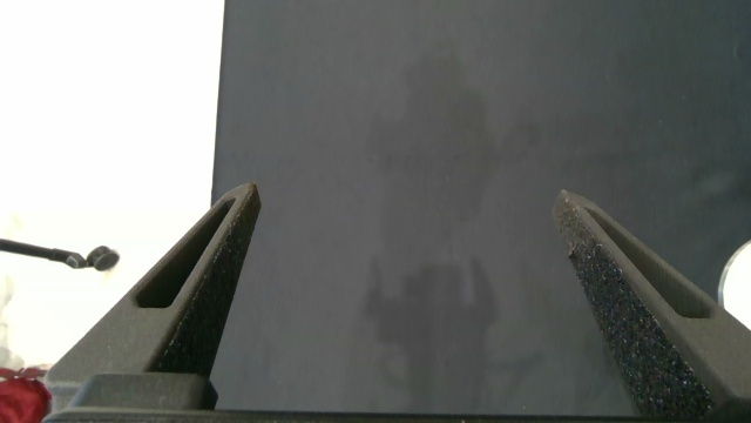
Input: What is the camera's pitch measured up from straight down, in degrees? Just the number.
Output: 11
